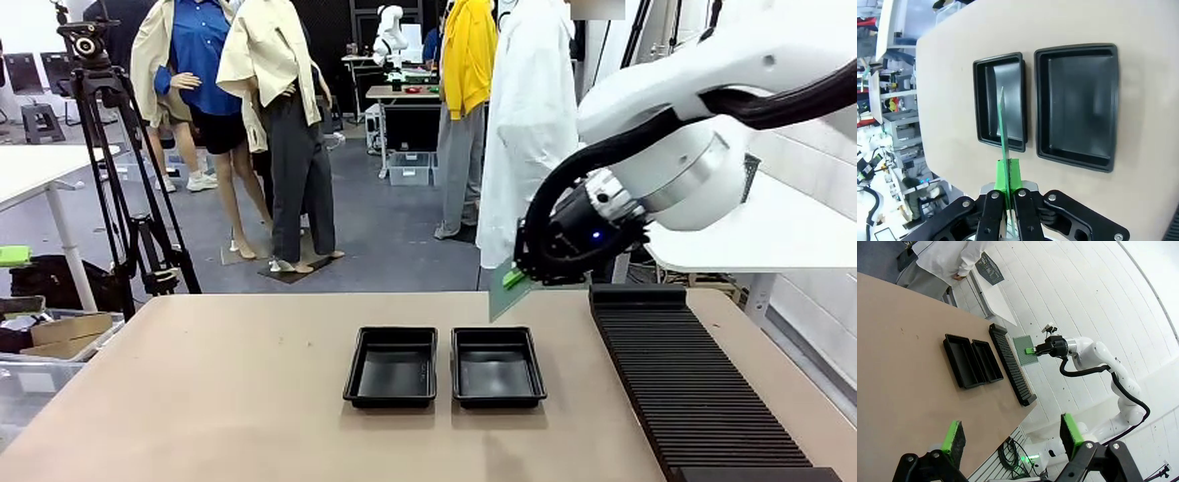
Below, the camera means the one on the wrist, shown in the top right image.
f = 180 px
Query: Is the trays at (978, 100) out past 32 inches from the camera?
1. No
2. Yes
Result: 1. No
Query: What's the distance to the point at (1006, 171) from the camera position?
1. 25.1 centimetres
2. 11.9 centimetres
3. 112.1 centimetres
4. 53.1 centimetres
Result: 2. 11.9 centimetres
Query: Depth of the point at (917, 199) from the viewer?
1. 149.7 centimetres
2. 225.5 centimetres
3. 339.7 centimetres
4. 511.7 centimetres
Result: 2. 225.5 centimetres
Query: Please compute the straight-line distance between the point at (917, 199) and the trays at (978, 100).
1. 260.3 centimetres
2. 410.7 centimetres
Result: 1. 260.3 centimetres
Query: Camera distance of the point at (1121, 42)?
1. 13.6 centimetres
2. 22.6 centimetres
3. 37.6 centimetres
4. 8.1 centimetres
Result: 2. 22.6 centimetres
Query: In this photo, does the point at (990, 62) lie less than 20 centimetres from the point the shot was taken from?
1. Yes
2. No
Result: 2. No
